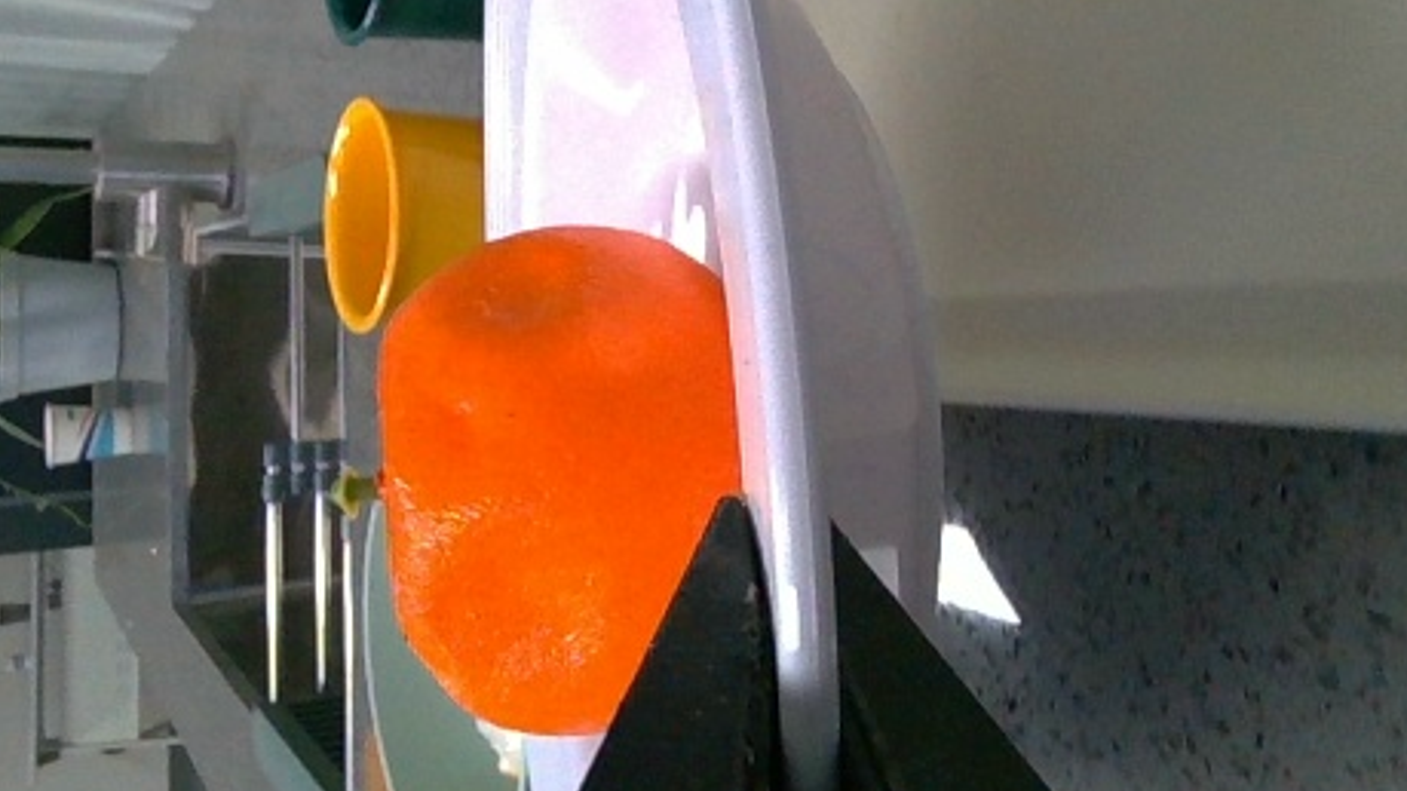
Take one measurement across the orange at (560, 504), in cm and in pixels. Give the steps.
Physical size ≈ 6.3 cm
Edges: (552, 228), (567, 730)
Apparent size = √((567 - 552)² + (730 - 228)²) = 502 px
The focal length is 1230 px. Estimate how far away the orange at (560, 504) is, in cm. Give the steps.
Distance from the camera = focal length · physical size / apparent size = 1230 · 6.3 / 502 = 15.4 cm
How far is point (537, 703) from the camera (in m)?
0.144
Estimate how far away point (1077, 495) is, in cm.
22.4
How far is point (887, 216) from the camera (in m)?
0.123
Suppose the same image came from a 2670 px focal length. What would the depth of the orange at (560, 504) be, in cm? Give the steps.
Distance from the camera = focal length · physical size / apparent size = 2670 · 6.3 / 502 = 33.5 cm
